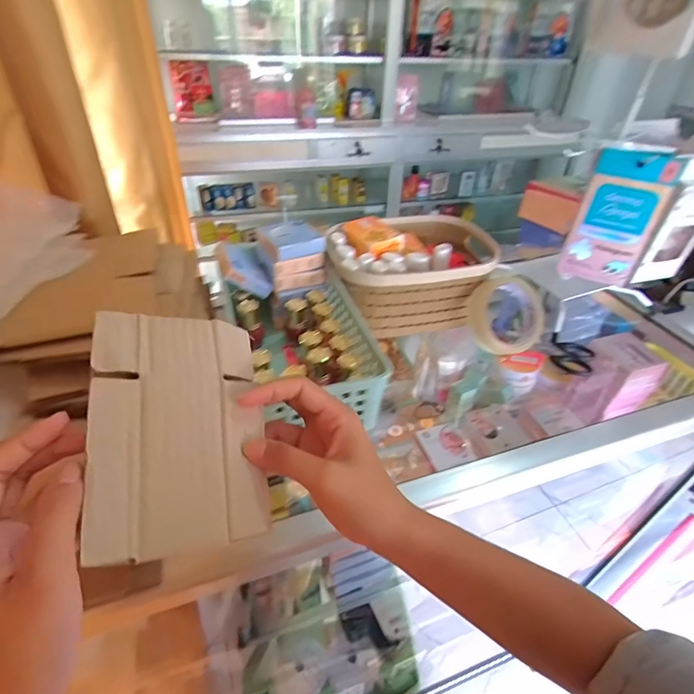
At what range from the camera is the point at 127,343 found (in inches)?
10.02

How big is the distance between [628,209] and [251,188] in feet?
5.012

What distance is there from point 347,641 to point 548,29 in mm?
2570

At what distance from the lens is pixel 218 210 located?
1.762 metres

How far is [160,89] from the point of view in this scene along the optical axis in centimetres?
119.4

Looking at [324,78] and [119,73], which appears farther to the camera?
[324,78]

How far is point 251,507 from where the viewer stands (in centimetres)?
25.4

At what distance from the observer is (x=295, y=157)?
66.21 inches

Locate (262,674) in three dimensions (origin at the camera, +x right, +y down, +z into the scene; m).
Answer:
(-0.218, 0.842, 1.071)

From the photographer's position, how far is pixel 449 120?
1.788 meters

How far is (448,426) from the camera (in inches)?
27.30

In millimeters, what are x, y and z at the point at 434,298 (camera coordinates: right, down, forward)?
(109, -60, 517)

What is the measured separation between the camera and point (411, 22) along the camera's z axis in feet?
6.019

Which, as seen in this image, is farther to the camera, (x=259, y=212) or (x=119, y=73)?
(x=259, y=212)

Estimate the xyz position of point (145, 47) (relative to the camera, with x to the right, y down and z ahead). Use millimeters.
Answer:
(-532, -790, 1099)

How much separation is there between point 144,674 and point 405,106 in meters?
2.146

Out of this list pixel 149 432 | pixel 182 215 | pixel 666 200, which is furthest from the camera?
pixel 182 215

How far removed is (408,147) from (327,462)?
178.7 centimetres

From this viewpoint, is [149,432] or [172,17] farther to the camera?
[172,17]

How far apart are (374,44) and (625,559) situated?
81.29 inches

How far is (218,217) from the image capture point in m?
1.865

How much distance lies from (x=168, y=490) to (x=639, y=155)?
0.536 metres

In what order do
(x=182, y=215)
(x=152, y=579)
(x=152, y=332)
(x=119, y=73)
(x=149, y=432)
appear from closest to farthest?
(x=149, y=432), (x=152, y=332), (x=152, y=579), (x=119, y=73), (x=182, y=215)
